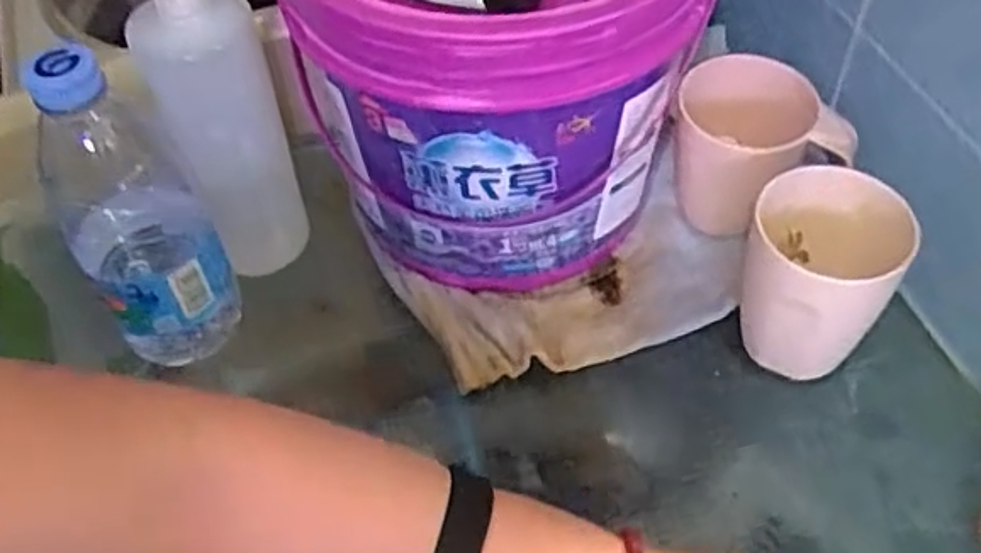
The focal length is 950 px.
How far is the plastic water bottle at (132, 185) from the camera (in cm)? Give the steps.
Edges: (32, 59), (212, 354)
Actual size ≈ 17.9 cm
Apparent size = √((212 − 32)² + (354 − 59)²) = 346 px
Distance from the camera = focal length × actual size / apparent size = 950 × 17.9 / 346 = 49.1 cm
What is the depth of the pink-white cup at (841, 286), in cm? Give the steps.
Edges: (819, 165), (819, 378)
Actual size ≈ 11.4 cm
Apparent size = 378 − 165 = 213 px
Distance from the camera = focal length × actual size / apparent size = 950 × 11.4 / 213 = 50.8 cm
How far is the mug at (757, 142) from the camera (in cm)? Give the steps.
Edges: (674, 144), (856, 144)
Actual size ≈ 10.8 cm
Apparent size = 856 − 674 = 182 px
Distance from the camera = focal length × actual size / apparent size = 950 × 10.8 / 182 = 56.4 cm
